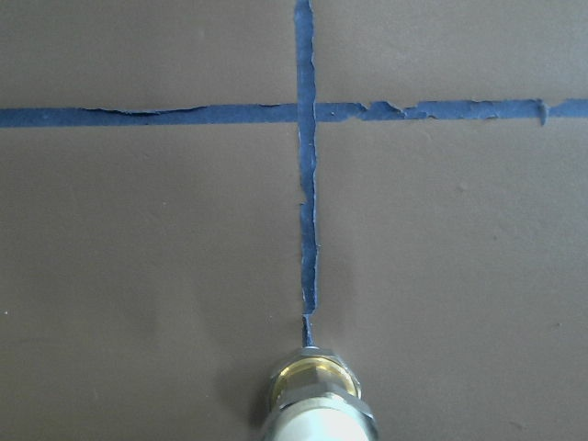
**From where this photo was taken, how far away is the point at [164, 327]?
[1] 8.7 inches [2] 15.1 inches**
1

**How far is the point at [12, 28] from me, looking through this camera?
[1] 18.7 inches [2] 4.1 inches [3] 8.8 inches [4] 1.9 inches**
3

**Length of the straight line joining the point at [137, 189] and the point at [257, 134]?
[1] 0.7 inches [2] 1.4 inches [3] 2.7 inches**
3

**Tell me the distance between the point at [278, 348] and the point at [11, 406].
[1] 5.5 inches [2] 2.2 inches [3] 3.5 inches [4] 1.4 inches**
1

